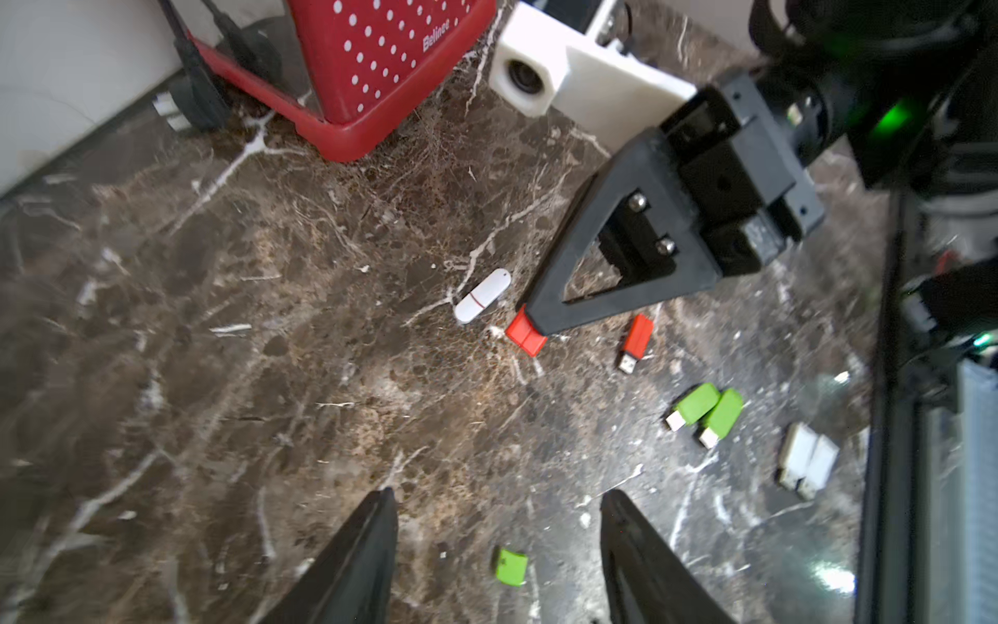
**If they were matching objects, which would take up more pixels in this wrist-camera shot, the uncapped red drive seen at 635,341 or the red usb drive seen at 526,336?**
the red usb drive

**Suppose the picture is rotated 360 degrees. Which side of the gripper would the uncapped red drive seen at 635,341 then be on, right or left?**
right

